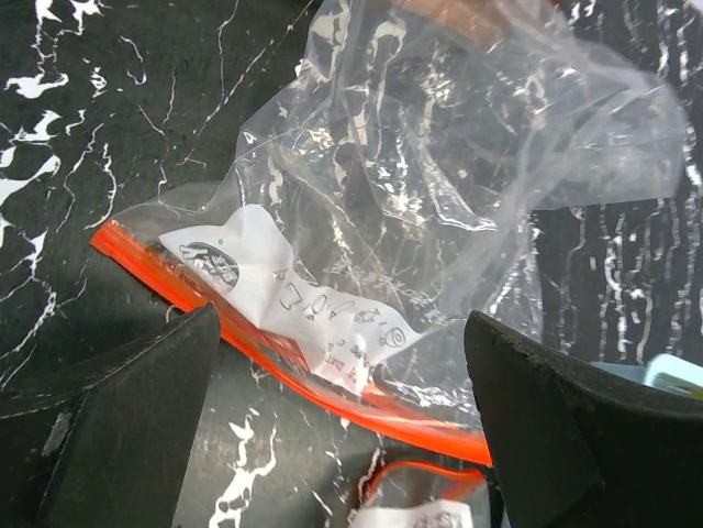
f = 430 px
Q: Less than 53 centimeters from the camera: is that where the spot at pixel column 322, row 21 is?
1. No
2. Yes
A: 2
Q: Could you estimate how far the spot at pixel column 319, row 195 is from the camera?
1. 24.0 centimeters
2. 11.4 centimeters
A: 1
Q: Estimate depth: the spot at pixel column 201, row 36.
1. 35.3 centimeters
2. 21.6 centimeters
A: 2
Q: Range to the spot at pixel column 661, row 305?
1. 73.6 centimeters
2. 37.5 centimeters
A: 2
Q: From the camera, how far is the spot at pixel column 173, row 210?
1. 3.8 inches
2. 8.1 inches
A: 2
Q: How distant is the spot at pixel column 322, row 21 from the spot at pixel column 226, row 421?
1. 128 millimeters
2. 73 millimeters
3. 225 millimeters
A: 3
